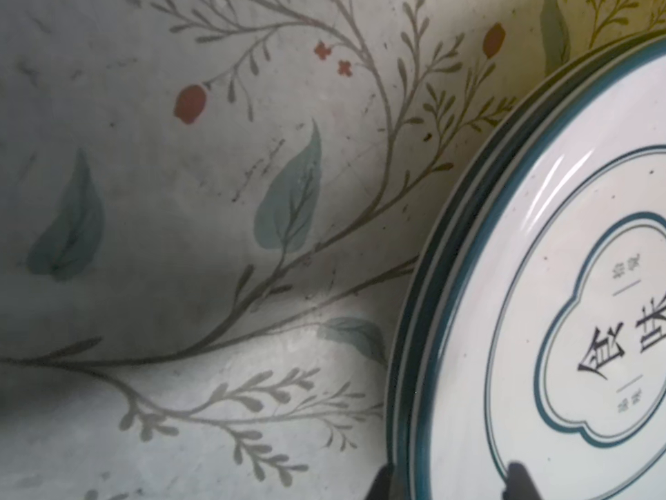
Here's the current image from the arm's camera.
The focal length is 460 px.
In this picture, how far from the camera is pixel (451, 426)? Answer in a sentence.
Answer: Pixel (451, 426) is at a depth of 124 millimetres.
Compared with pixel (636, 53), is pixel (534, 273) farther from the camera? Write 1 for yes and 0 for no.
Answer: 1
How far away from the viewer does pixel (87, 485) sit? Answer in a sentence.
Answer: Pixel (87, 485) appears at a camera distance of 132 millimetres.
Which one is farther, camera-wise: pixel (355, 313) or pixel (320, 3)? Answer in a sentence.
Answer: For pixel (355, 313) versus pixel (320, 3), the deeper object is pixel (355, 313).
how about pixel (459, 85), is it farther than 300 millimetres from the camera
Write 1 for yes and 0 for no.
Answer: 0
